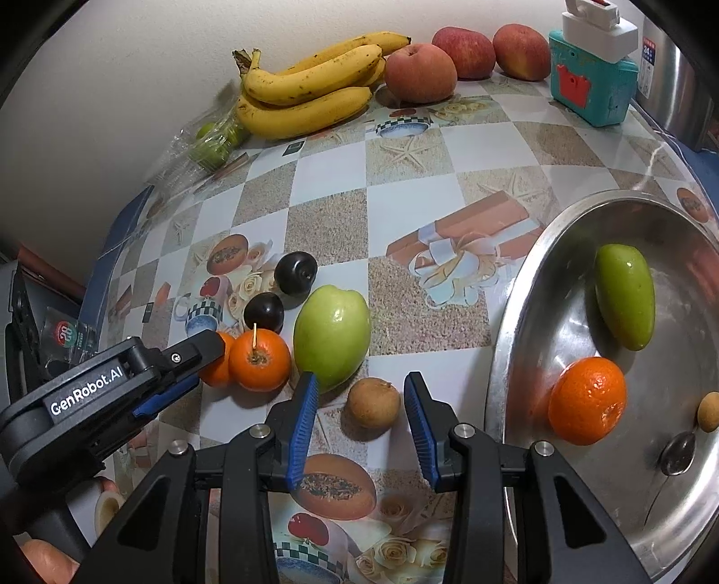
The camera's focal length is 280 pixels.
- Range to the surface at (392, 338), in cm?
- ~14.7 centimeters
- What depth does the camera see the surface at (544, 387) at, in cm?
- ~10.9 centimeters
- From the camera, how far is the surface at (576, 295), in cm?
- ~11.5 centimeters
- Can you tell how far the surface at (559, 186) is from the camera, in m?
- ~0.137 meters
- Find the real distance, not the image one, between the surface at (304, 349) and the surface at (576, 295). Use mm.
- ~147 millimeters
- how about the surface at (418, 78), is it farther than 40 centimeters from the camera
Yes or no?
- no
